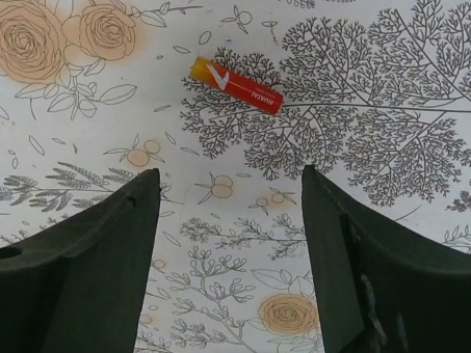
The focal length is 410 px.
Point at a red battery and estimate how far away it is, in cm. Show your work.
Pixel: (205, 72)
Edge pixels: (193, 65), (280, 105)
Apparent size = √((280 - 193)² + (105 - 65)²) = 96 px
Actual size ≈ 4.3 cm
Distance = focal length · actual size / apparent size = 410 · 4.3 / 96 = 18.4 cm
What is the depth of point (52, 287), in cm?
6.2
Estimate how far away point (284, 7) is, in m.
0.173
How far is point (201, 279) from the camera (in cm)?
25.3
